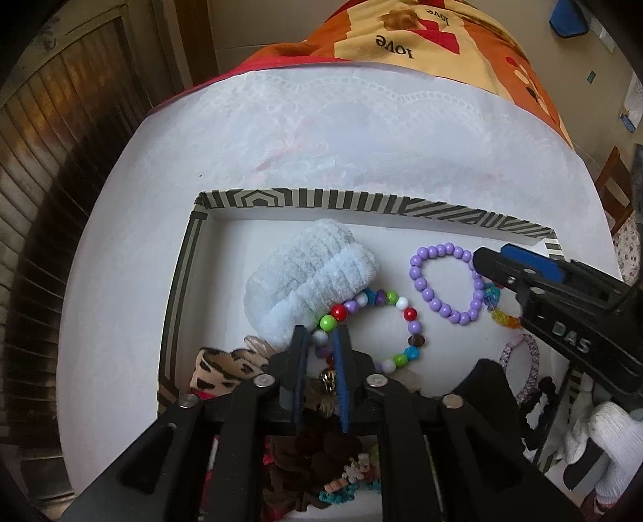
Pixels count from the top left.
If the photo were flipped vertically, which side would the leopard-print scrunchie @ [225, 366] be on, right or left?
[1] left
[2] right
[1] left
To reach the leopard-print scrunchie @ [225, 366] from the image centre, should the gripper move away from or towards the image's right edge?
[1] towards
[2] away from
[2] away from
